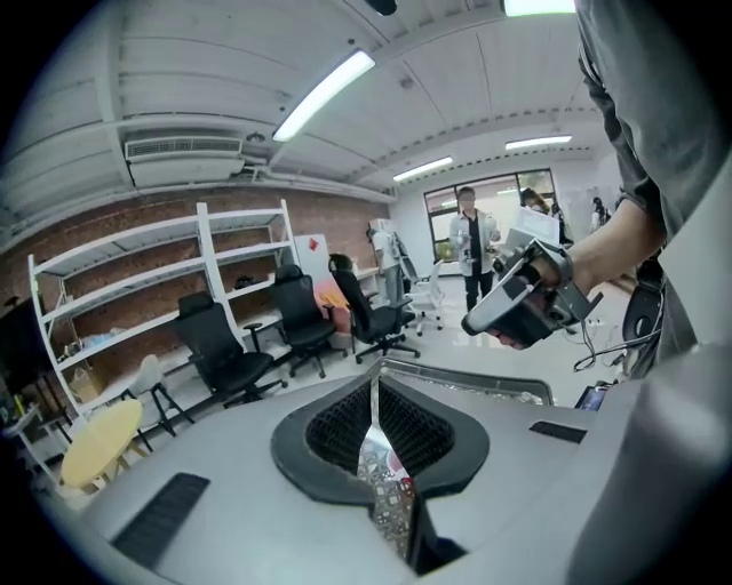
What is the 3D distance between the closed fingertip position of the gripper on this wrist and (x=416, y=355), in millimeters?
1761

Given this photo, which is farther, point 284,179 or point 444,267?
point 444,267

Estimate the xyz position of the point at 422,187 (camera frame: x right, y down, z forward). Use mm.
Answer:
(1391, -2878, 4299)

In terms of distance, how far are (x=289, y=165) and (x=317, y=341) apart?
9.424 ft

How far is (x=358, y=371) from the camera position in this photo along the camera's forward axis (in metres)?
1.627

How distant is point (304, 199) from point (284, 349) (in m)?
2.575

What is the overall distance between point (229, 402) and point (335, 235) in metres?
3.213

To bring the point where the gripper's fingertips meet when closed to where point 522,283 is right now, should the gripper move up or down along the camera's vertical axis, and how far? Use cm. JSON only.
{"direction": "up", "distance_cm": 6.1}

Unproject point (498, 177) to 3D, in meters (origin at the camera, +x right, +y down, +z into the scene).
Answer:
(3.126, -2.843, 3.296)

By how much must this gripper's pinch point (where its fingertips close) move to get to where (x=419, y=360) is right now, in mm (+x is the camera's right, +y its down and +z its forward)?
(461, 638, 1531)

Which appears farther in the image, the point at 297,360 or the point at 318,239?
the point at 318,239

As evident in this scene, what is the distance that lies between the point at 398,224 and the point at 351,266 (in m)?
4.230

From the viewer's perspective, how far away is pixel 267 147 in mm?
1732

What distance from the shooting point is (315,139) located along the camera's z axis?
192.9 centimetres

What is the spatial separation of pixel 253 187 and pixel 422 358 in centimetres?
325.6

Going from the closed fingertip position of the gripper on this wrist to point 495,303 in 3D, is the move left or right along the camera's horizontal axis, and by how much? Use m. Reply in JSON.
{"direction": "right", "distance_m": 0.119}

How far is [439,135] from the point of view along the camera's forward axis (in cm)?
217.2

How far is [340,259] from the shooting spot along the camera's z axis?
1.366 metres

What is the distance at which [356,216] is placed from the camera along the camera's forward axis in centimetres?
395.4

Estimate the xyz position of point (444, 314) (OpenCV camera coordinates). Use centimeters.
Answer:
(109.3, 35.3, 251.5)

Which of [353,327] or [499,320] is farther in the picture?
[353,327]

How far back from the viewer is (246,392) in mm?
1202

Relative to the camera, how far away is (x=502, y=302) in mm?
154

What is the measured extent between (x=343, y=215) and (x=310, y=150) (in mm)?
1591

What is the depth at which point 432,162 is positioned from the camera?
8.661 ft

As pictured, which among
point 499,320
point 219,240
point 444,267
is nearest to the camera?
point 499,320

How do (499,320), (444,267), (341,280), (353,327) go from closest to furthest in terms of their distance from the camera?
1. (499,320)
2. (341,280)
3. (353,327)
4. (444,267)
